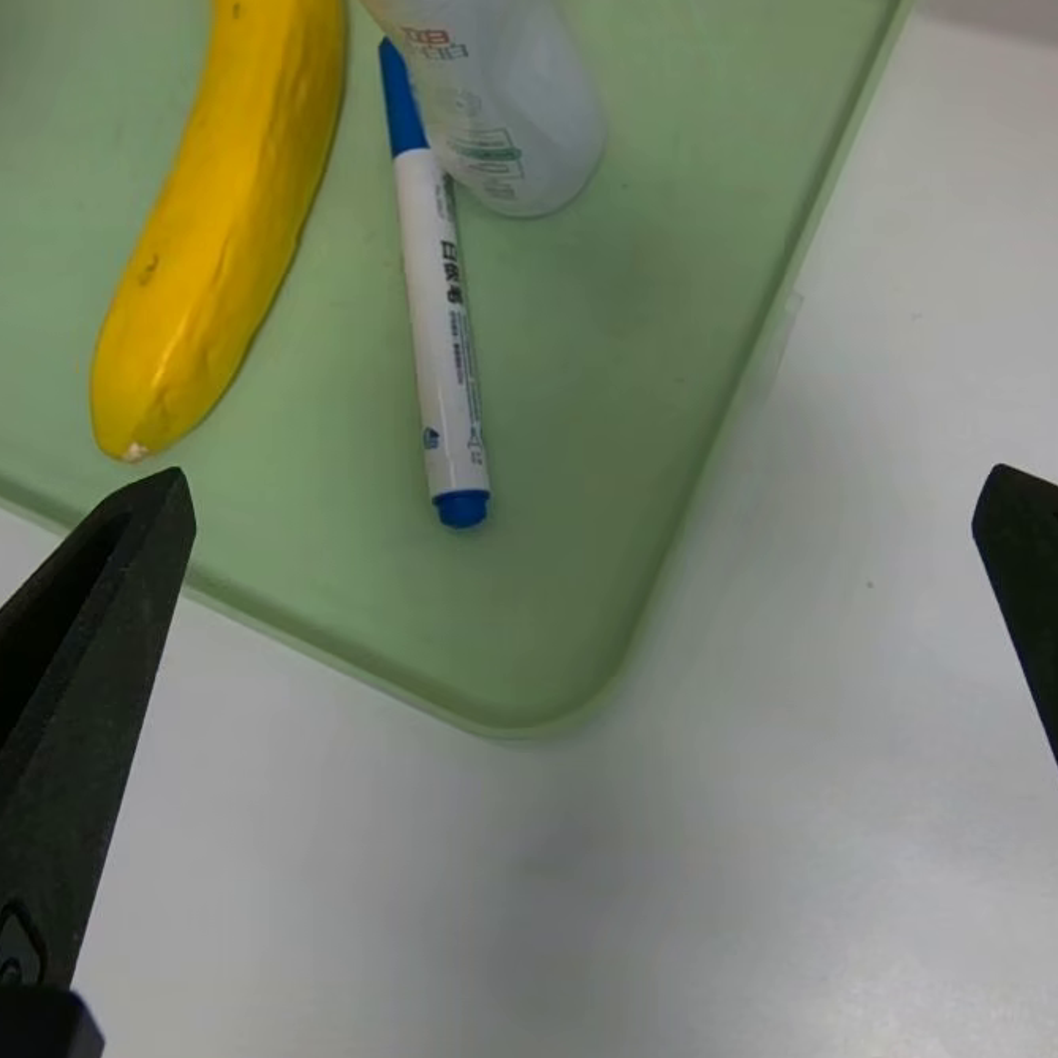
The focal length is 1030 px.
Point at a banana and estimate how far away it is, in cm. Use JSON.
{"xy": [206, 266], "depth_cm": 27.8}
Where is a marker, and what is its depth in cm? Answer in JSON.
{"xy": [438, 294], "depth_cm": 28.2}
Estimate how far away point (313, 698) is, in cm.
29.2
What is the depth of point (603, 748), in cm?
27.2
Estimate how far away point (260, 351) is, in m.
0.309
